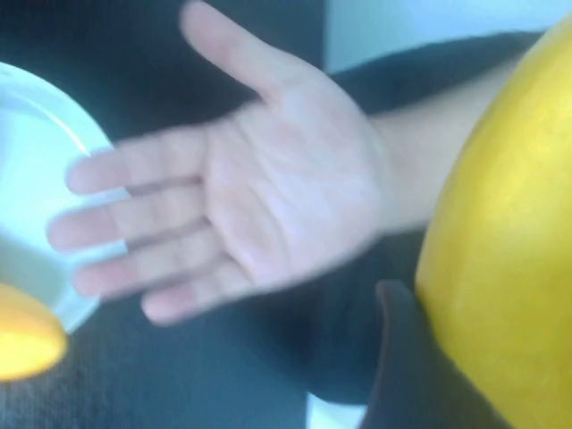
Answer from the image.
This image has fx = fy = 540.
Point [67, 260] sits 360 mm from the camera.
